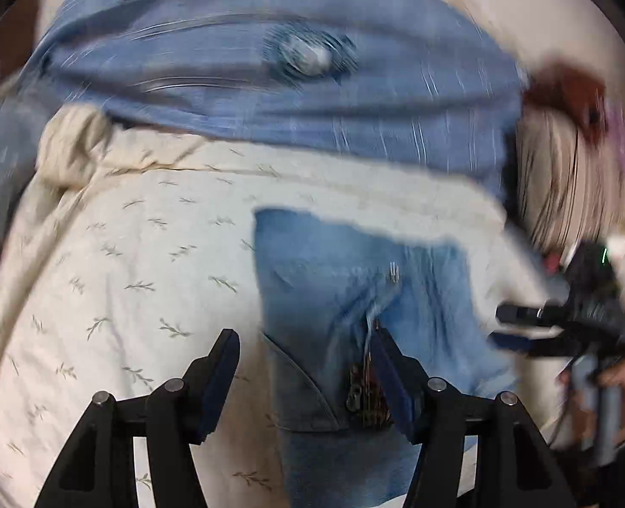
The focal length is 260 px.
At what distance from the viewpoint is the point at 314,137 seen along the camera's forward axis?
356mm

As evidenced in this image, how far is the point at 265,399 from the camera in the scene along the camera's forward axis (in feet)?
0.477

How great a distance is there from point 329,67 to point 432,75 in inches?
7.66

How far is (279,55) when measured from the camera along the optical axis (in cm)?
29.2

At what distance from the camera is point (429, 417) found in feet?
0.209

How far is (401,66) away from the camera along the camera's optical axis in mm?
344

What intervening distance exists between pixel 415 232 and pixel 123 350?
32.5cm

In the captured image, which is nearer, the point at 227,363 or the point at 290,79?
the point at 227,363

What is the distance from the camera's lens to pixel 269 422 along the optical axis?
137 millimetres

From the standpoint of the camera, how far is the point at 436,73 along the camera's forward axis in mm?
354

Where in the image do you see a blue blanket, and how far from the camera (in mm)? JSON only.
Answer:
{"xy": [282, 79], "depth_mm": 316}

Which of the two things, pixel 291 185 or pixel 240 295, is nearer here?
pixel 240 295

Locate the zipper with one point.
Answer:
(366, 382)

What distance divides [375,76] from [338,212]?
0.254 m

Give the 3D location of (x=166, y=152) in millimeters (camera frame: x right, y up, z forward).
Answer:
(-186, 134, 283)

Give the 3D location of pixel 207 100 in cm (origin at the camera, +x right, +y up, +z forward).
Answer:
(-14.4, 21.6, 30.1)

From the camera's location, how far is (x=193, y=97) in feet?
0.956

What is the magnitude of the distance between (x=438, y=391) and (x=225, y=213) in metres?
0.236

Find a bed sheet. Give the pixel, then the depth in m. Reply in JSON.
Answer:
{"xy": [133, 271], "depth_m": 0.178}

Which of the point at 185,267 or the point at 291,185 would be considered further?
the point at 291,185

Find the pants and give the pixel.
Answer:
(360, 314)
